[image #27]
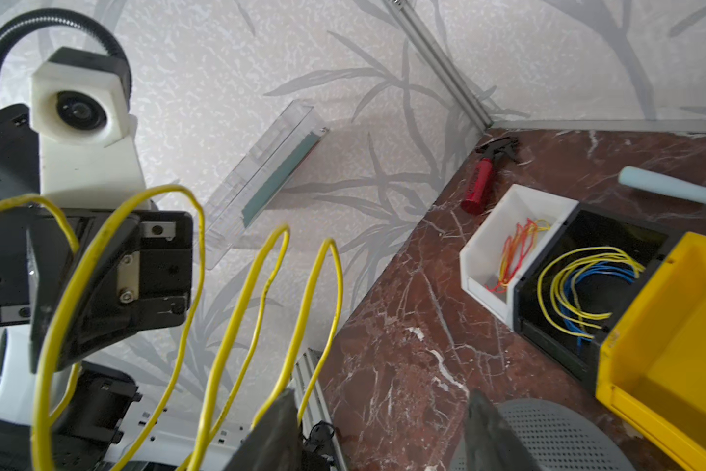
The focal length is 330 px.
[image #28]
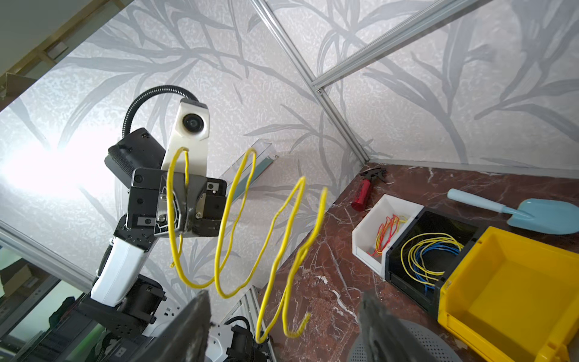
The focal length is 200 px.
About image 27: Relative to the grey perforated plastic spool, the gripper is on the left.
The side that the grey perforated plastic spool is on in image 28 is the right.
